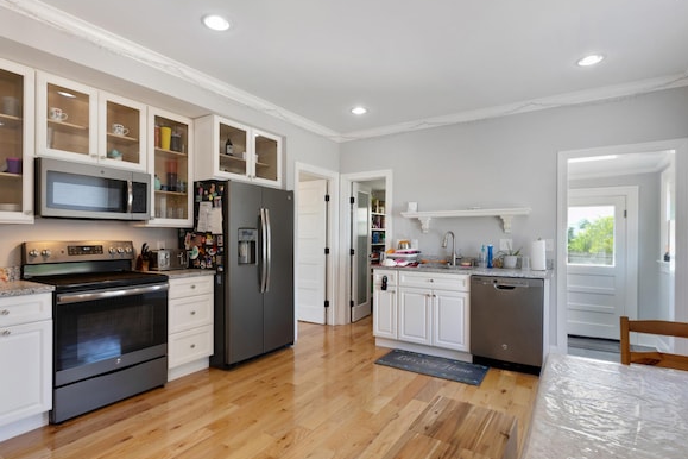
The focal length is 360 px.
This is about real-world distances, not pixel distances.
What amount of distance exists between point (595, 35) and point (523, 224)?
177 cm

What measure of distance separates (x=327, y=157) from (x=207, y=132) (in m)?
1.73

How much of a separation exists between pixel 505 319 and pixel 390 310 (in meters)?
1.14

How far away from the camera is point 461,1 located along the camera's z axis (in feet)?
7.03

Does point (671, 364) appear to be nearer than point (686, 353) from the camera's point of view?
Yes

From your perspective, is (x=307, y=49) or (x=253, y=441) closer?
(x=253, y=441)

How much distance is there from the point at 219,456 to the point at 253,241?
1871mm

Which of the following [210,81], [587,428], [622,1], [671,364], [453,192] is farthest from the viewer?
[453,192]

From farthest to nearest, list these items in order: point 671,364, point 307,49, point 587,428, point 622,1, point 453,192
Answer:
point 453,192
point 307,49
point 622,1
point 671,364
point 587,428

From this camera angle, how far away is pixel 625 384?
1.15 meters

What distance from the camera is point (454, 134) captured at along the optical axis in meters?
4.13

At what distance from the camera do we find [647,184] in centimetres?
442

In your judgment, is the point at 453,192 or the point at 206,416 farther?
the point at 453,192

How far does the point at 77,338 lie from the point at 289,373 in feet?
5.31

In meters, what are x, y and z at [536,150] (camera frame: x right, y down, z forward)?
(1.93, -0.79, 3.67)

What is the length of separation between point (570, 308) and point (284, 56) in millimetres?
4474

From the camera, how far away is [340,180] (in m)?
4.94

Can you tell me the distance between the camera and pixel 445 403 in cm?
149

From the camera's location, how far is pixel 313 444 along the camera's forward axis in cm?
212

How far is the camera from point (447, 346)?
3543mm

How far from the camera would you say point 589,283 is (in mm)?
4562

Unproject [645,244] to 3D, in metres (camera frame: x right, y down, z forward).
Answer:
(3.62, 0.18, 4.37)

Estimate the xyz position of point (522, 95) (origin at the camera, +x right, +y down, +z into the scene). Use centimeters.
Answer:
(172, -129, 353)
